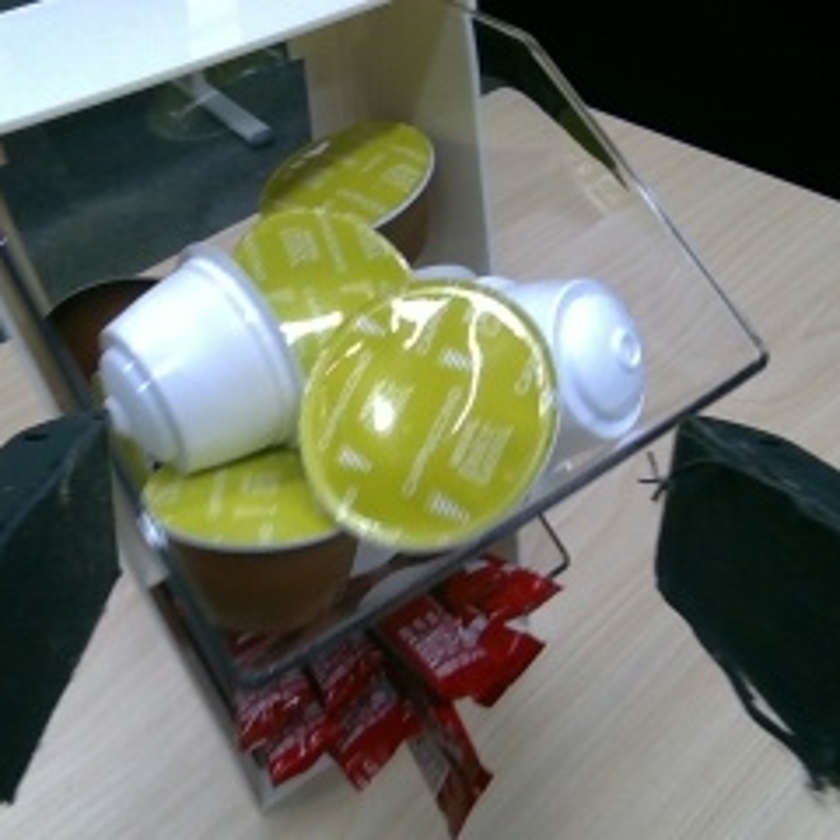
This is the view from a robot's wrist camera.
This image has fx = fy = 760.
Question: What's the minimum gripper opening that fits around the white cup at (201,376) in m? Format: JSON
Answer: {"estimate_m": 0.038}

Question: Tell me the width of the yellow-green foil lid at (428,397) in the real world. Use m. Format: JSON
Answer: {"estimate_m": 0.051}

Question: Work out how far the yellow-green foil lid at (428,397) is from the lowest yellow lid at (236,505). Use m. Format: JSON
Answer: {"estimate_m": 0.044}

